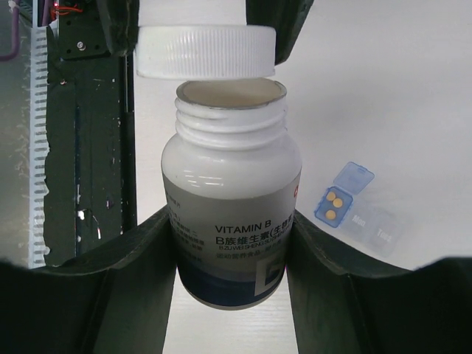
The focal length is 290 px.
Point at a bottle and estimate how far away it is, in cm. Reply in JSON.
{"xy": [231, 160], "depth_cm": 8.6}
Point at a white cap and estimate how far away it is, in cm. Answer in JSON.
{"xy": [203, 51], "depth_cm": 6.4}
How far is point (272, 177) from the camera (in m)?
0.090
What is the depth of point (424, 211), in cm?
30.9
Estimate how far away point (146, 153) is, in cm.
35.8
